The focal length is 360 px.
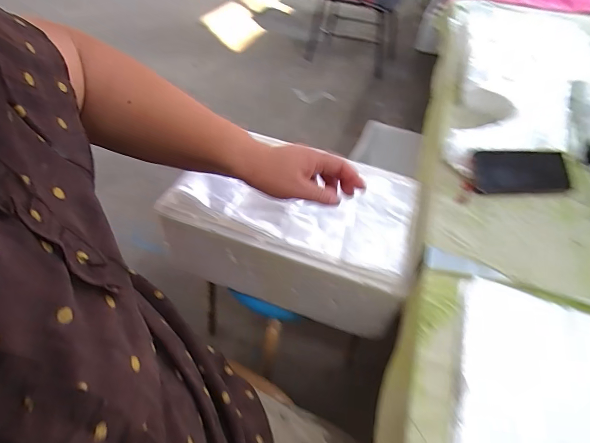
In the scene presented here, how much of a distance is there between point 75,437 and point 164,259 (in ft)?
1.671

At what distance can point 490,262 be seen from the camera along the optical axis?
473 millimetres

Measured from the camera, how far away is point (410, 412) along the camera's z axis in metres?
0.342

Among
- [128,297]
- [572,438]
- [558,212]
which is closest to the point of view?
[128,297]

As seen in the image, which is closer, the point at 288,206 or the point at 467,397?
the point at 467,397

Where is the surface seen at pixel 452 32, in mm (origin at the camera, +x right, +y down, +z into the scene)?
(507, -610, 1154)

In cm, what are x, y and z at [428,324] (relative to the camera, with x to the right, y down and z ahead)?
(15.2, 11.7, 40.7)

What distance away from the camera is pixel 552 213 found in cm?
54.1

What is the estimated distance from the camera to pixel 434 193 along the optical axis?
0.575m

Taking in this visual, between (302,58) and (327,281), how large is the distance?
7.788ft

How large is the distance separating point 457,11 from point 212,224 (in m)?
1.257

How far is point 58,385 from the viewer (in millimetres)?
167

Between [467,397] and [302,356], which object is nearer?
[467,397]

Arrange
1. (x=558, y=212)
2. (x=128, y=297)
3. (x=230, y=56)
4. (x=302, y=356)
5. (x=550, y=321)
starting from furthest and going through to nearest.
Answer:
(x=230, y=56) → (x=302, y=356) → (x=558, y=212) → (x=550, y=321) → (x=128, y=297)

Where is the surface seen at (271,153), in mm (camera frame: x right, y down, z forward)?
(-26, -77, 403)

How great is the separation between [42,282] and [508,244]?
52.8cm

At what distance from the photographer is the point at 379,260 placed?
1.681 feet

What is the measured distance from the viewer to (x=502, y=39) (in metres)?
0.916

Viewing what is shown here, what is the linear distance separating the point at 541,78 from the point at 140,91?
33.30 inches

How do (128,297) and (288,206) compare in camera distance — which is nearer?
(128,297)

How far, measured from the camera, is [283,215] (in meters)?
0.563

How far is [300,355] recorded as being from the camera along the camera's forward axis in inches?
41.29

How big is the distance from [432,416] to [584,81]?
0.816m
